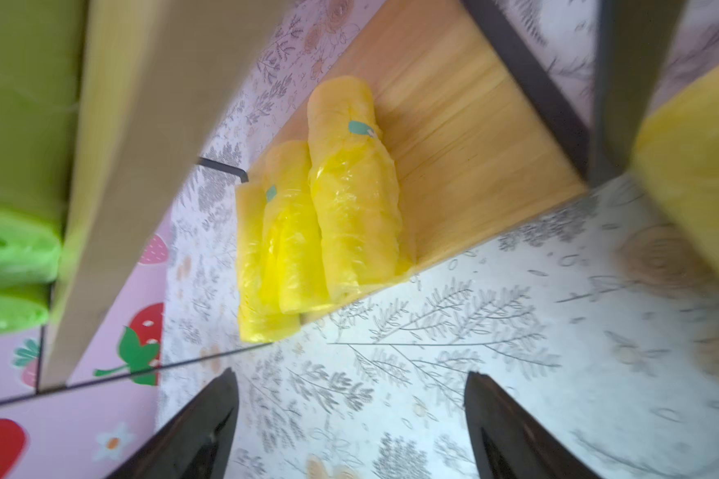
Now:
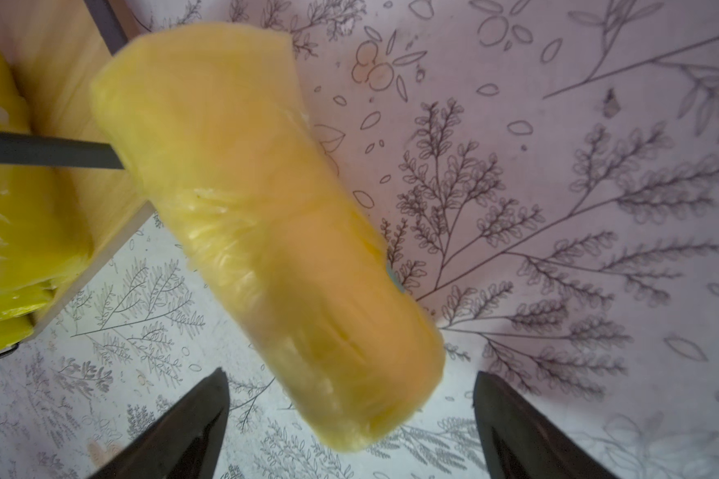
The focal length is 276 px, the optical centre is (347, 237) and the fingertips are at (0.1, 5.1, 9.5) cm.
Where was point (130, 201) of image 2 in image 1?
[500, 217]
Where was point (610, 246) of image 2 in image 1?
out of view
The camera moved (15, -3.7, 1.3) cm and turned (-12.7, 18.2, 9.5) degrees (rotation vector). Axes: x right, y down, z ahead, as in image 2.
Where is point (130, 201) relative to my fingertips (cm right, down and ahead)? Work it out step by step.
Same point in image 1: (500, 217)
Lens distortion: small
With the camera's turn undone = (500, 217) rotated by (12.7, -18.2, -9.5) degrees = (394, 142)
Shift in x = 394 − 130 = 264 px
Pixels from centre = 394 − 347 = 47 px
Depth = (focal length × move right − pixels from centre × move ahead) ÷ shift = (276 × 15 − 47 × 1.3) ÷ 264 = (4140 − 61.1) ÷ 264 = 4078.9 ÷ 264 = 15.5 cm
Right of the camera ≈ -12.3 cm
Down from the camera ≈ -1.9 cm
From the fingertips = (right, down, depth) − fingertips = (-12.3, -1.9, 15.5) − (0.1, 5.1, 9.5) = (-12.4, -7.0, 6.0) cm
Is that point where the fingertips would close? no
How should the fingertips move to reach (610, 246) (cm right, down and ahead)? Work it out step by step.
Same point in image 1: out of view, so can't triangulate
Estimated depth ≈ 8.6 cm
Right of the camera = (x − centre x) × depth ÷ focal length = (610 − 347) × 8.6 ÷ 276 = 8.2 cm
Down from the camera = (y − centre y) × depth ÷ focal length = (246 − 237) × 8.6 ÷ 276 = 0.3 cm
From the fingertips = (right, down, depth) − fingertips = (8.2, 0.3, 8.6) − (0.1, 5.1, 9.5) = (8.1, -4.8, -0.9) cm
Is that point where the fingertips would close? no
